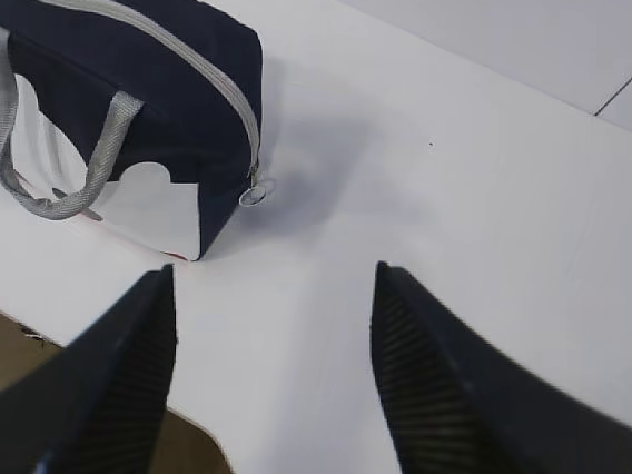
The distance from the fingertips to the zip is 13.1 inches.
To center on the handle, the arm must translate left.
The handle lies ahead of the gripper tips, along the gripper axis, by 10.0 inches.
